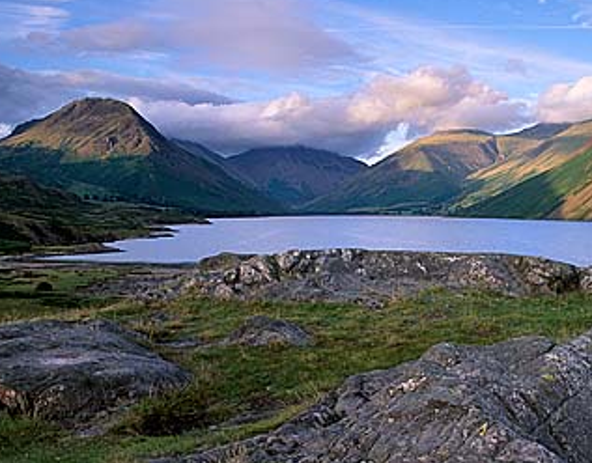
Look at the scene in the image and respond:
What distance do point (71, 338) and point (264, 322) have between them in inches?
300

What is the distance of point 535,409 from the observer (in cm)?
1044

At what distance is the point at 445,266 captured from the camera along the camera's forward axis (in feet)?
121

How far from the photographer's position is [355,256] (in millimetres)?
38183

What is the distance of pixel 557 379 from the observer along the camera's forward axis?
1136cm

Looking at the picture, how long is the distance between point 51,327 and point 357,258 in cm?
1947

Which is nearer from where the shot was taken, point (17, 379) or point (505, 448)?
point (505, 448)

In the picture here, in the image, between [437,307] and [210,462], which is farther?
[437,307]

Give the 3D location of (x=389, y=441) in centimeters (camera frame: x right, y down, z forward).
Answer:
(156, 353, 957)

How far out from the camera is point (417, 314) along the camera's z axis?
29.2m

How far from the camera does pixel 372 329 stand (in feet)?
88.1

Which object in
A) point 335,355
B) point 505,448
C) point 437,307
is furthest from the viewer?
point 437,307

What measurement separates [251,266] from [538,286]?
17.3m

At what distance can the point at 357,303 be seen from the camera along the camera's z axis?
32.8 metres

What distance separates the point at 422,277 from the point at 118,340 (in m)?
19.9

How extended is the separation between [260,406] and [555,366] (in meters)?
8.91

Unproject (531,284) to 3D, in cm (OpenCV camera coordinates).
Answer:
(1366, 307, 3308)

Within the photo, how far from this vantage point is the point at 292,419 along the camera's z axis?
13.2m

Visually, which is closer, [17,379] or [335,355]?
[17,379]

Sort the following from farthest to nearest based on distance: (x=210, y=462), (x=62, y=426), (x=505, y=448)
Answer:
(x=62, y=426), (x=210, y=462), (x=505, y=448)

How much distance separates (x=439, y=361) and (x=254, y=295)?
74.8 ft

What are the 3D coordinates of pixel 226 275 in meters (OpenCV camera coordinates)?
(-4.06, 2.81, 37.32)

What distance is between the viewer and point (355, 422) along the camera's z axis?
1077 cm
